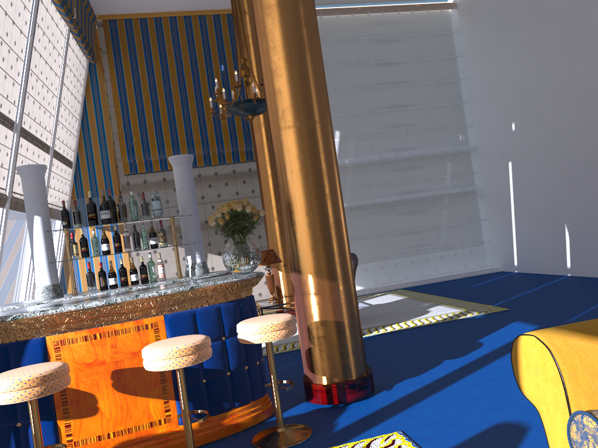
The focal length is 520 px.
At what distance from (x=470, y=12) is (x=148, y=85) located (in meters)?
6.56

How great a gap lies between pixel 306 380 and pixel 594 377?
8.58ft

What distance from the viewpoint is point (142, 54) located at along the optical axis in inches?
380

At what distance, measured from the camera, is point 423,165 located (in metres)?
10.7

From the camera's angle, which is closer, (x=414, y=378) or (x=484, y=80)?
(x=414, y=378)

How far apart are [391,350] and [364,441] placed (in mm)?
2232

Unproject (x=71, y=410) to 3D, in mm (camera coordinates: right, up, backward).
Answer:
(-1460, -1108, -3170)

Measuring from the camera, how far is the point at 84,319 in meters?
3.19

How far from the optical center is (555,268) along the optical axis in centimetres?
906

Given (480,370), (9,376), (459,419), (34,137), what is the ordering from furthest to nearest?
1. (34,137)
2. (480,370)
3. (459,419)
4. (9,376)

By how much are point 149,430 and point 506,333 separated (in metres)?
3.65

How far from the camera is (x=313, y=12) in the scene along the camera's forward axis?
13.2ft

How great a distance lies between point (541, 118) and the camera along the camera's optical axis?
8.89 metres

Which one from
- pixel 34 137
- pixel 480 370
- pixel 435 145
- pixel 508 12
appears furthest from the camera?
pixel 435 145

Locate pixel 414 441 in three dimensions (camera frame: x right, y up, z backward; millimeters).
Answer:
(614, -1244, -3032)

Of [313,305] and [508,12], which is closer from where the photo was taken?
[313,305]

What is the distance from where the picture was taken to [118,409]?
325 centimetres

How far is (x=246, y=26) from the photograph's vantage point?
8.43 meters

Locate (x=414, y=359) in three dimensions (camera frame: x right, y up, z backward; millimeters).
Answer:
(978, -1215, -4832)

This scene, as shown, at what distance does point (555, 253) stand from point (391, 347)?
502 cm

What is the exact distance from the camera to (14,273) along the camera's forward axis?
26.7m

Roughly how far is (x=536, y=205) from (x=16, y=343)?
860cm

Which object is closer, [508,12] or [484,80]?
[508,12]
